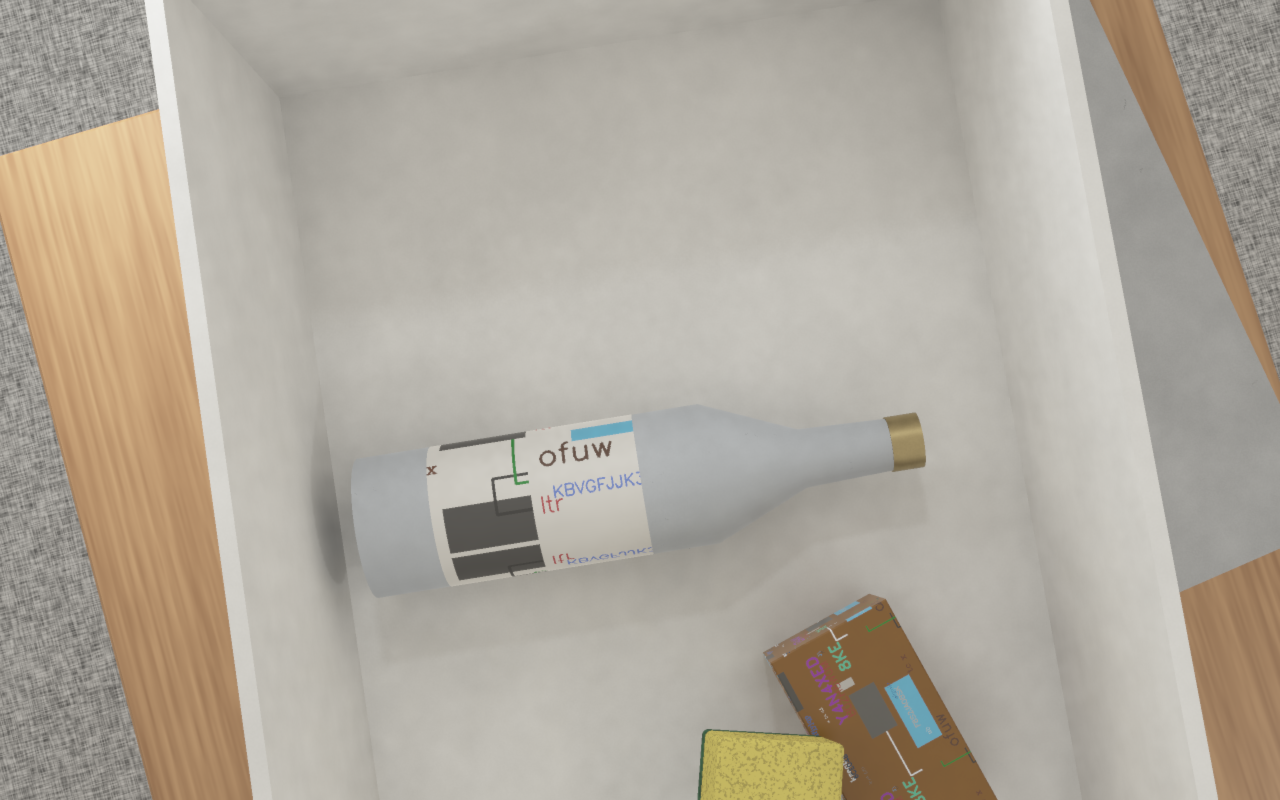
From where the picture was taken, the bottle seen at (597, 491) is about 823 mm away.
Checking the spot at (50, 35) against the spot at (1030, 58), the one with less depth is the spot at (1030, 58).
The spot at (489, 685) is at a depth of 891 mm.
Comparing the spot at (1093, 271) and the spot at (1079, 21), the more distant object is the spot at (1079, 21).
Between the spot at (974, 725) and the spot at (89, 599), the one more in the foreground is the spot at (974, 725).
